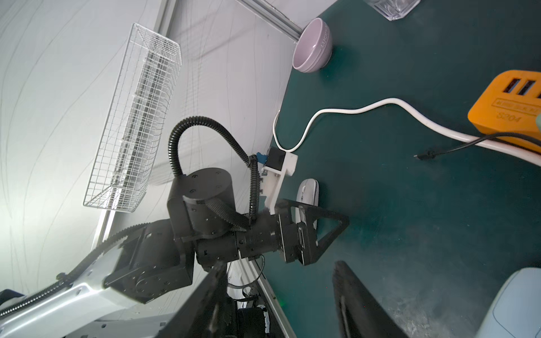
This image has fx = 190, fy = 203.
Tell me how much more distant pixel column 272, row 89 is than pixel column 477, row 115. Give it in inches. A rough figure will do.

19 in

Pixel column 427, row 203 vs pixel column 374, row 255: is the first one nearer the camera? True or false?

true

Compare the depth of pixel column 56, row 89 and pixel column 416, row 179; which is closer to the camera?

pixel column 416, row 179

I need to know: is pixel column 295, row 205 over 8 in from the camera? True or false?

true

Give an estimate of the distance between pixel column 427, row 203 and pixel column 374, row 255. Give it in inches. A rough figure will do.

4 in

